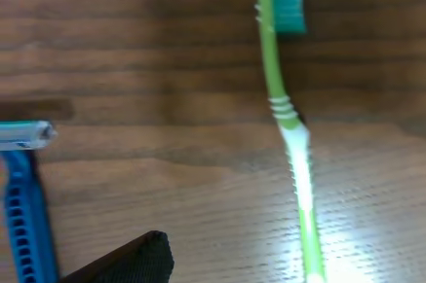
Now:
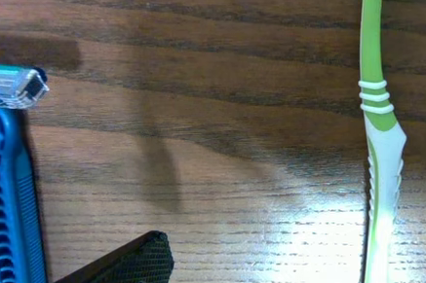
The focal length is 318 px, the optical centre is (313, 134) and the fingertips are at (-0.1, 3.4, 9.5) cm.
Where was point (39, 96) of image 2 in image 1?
[50, 138]
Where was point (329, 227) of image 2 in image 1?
[271, 208]
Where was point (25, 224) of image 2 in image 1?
[40, 239]
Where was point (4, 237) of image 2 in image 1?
[26, 250]
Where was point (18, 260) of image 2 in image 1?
[37, 266]
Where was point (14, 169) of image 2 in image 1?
[30, 198]
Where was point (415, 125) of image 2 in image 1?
[319, 124]
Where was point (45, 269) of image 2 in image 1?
[57, 275]
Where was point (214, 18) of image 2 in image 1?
[166, 71]
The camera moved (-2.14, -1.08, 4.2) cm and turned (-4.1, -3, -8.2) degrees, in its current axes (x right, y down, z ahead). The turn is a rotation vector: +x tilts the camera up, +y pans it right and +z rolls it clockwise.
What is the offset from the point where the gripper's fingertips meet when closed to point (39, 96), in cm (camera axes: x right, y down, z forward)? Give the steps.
Same point in image 1: (50, 138)
Lens distortion: small
With the camera's turn undone = (50, 138) rotated by (4.1, 3, 8.2) degrees = (79, 80)
Disparity in x = 79 - 39 = 40 px
Pixels from centre = 79 - 313 = -234 px
Depth = (focal length · move right - pixels from centre · move ahead) / disparity = (318 · (-2.14) - (-234) · 4.2) / 40 = (-680.52 - (-982.8)) / 40 = 302.28 / 40 = 7.6 cm
Right of the camera = (x - centre x) · depth / focal length = (39 - 313) · 7.6 / 318 = -6.5 cm
Down from the camera = (y - centre y) · depth / focal length = (96 - 134) · 7.6 / 318 = -0.9 cm
From the fingertips = (right, down, depth) - fingertips = (-6.5, -0.9, 7.6) - (-0.1, 3.4, 9.5) = (-6.4, -4.3, -1.9) cm
Between the fingers? no
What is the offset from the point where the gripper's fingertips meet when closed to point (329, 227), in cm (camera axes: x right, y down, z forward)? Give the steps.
Same point in image 1: (271, 208)
Lens distortion: small
With the camera's turn undone = (271, 208) rotated by (4.1, 3, 8.2) degrees = (280, 179)
Disparity in x = 280 - 329 = -49 px
Pixels from centre = 280 - 313 = -33 px
Depth = (focal length · move right - pixels from centre · move ahead) / disparity = (318 · (-2.14) - (-33) · 4.2) / (-49) = (-680.52 - (-138.6)) / (-49) = -541.92 / (-49) = 11.1 cm
Right of the camera = (x - centre x) · depth / focal length = (329 - 313) · 11.1 / 318 = 0.6 cm
Down from the camera = (y - centre y) · depth / focal length = (227 - 134) · 11.1 / 318 = 3.2 cm
From the fingertips = (right, down, depth) - fingertips = (0.6, 3.2, 11.1) - (-0.1, 3.4, 9.5) = (0.7, -0.2, 1.6) cm
Between the fingers? maybe
